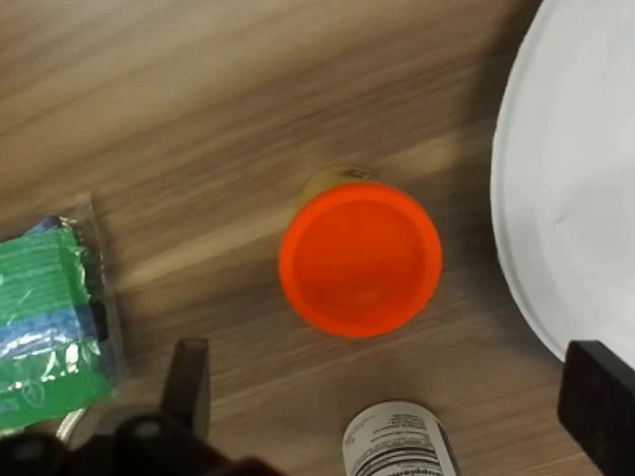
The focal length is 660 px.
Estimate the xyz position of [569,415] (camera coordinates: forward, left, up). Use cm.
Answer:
(15.9, -5.9, -4.2)

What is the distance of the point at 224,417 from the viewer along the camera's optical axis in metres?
0.290

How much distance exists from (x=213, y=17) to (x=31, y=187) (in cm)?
9.5

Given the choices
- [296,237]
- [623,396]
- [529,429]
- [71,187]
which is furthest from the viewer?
[529,429]

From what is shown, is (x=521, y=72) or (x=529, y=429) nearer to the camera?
(x=521, y=72)

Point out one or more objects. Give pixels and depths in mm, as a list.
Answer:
- orange-capped jar (359, 258): 190 mm
- white bottle (405, 456): 255 mm

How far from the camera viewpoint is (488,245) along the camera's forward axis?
26.8 cm

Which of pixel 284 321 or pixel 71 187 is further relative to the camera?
pixel 284 321

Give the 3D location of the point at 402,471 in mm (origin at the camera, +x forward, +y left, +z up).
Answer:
(248, -32, -88)

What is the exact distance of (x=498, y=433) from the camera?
0.302 m

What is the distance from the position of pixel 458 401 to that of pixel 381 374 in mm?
37

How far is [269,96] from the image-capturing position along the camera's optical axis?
0.242 meters

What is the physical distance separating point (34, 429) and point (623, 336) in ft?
0.827

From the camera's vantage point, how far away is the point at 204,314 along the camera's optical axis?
0.890 ft

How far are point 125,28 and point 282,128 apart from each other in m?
0.065

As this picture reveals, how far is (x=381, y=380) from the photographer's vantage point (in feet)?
0.945

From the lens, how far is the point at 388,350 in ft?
0.927

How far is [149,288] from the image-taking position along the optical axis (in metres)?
0.266
